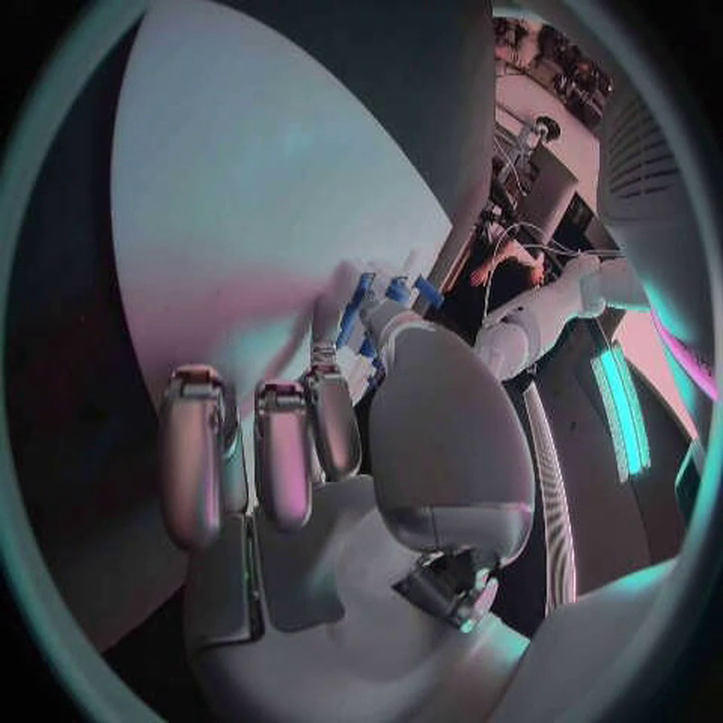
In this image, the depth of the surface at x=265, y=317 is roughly 9.1 centimetres.
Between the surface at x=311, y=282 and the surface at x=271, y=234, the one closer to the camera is the surface at x=271, y=234.
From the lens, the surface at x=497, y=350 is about 30.6 centimetres away.
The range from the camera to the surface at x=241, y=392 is 10.5 centimetres.
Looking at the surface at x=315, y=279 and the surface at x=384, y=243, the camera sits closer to the surface at x=315, y=279.
